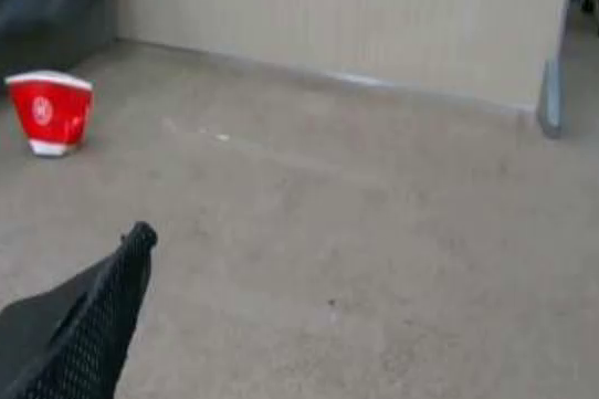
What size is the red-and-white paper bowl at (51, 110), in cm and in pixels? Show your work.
Actual size ≈ 12.8 cm
Edges: (21, 121), (92, 97)
Size in pixels = √((92 - 21)² + (121 - 97)²) = 75 px
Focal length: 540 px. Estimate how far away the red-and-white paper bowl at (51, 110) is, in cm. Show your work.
Depth = focal length × actual size / size in pixels = 540 × 12.8 / 75 = 92.2 cm
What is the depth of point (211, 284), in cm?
72.3
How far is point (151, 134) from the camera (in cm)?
106.7
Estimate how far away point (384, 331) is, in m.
0.68
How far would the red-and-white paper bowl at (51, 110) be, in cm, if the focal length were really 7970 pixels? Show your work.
Depth = focal length × actual size / size in pixels = 7970 × 12.8 / 75 = 1360.2 cm
